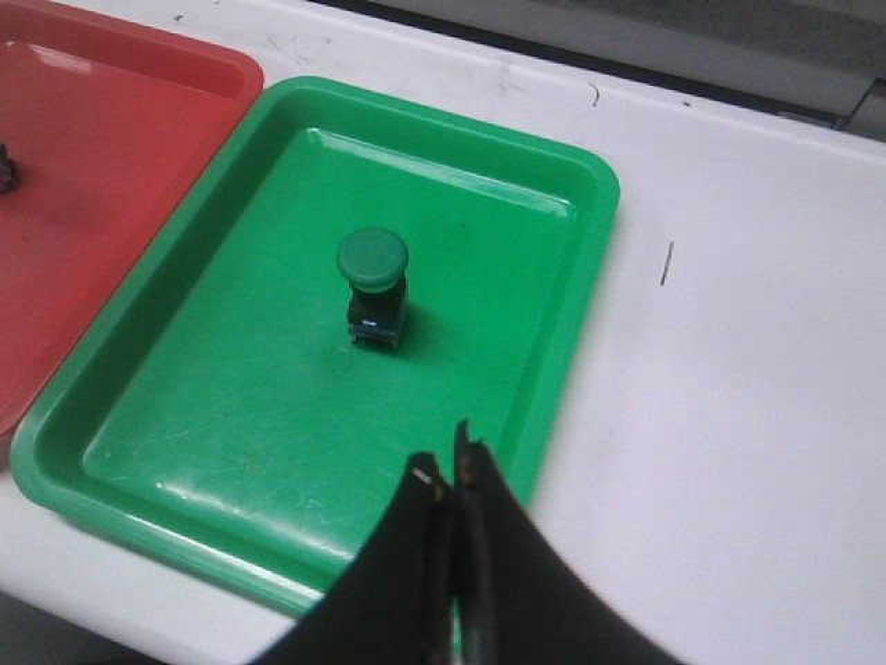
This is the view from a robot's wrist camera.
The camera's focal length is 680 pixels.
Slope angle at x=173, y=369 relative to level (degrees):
0
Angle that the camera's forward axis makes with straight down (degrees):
30
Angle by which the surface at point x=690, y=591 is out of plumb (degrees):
90
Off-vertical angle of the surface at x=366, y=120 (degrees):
19
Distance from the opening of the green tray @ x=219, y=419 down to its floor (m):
0.028
